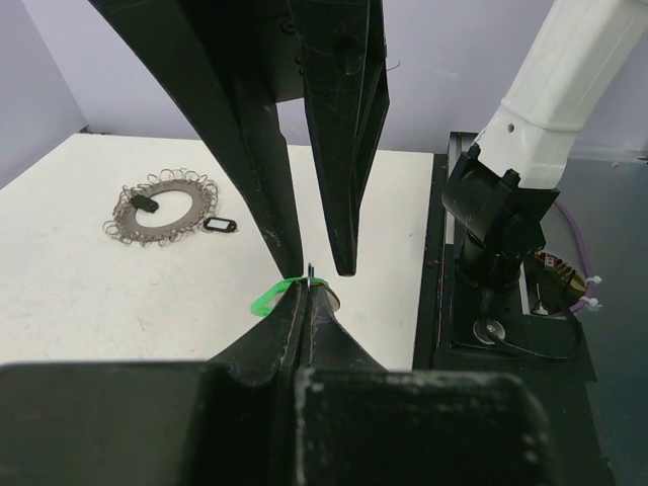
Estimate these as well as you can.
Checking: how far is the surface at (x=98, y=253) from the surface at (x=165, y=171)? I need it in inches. Roughly 7.5 in in a straight line.
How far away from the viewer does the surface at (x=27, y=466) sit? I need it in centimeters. About 2.9 cm from the camera.
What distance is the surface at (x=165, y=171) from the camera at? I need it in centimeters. Roughly 66.0 cm from the viewpoint.
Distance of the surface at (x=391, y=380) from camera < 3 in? yes
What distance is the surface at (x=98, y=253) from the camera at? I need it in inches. I'd say 20.9 in.
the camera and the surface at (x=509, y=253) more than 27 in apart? no
